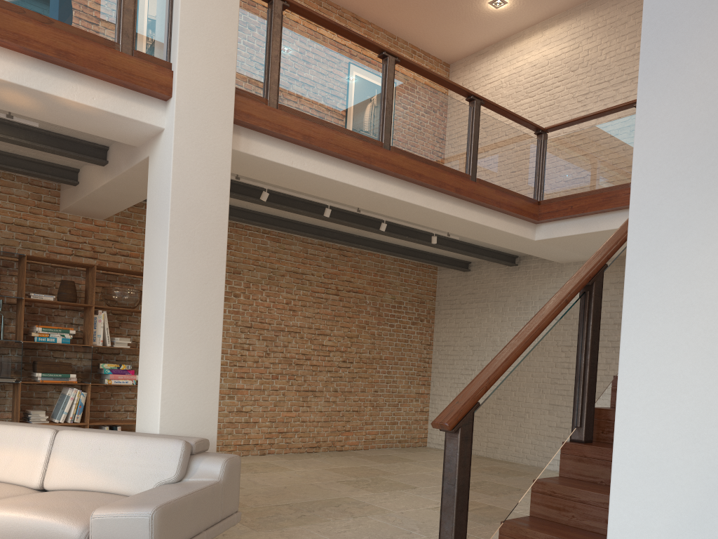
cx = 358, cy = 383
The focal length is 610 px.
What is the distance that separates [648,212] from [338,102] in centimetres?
417

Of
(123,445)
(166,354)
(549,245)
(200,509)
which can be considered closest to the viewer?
(200,509)

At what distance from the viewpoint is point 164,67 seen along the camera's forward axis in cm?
419

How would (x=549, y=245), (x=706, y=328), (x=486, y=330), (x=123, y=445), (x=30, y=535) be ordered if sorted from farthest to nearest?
(x=486, y=330), (x=549, y=245), (x=123, y=445), (x=30, y=535), (x=706, y=328)

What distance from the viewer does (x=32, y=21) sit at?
3668 mm

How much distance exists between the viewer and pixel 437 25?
9.06 meters

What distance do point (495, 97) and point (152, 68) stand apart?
6.73m

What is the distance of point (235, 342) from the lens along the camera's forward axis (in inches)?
313

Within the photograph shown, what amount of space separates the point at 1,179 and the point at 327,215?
333 centimetres

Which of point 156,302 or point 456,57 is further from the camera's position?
point 456,57

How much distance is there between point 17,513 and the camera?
310 cm

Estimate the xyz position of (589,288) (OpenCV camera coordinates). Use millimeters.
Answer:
(1247, -513, 3310)

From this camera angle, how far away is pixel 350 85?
17.4 ft

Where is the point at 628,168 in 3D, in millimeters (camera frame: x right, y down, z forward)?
(2764, -2200, 6268)

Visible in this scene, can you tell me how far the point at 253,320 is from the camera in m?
8.10

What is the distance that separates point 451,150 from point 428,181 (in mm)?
575

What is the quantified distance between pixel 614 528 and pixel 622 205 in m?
5.41

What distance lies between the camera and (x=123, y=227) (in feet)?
22.9

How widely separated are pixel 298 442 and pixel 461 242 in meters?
3.55

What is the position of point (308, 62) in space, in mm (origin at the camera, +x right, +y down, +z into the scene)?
(-411, -2633, 5012)

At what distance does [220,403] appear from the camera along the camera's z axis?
7.86m

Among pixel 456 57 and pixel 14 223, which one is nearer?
pixel 14 223
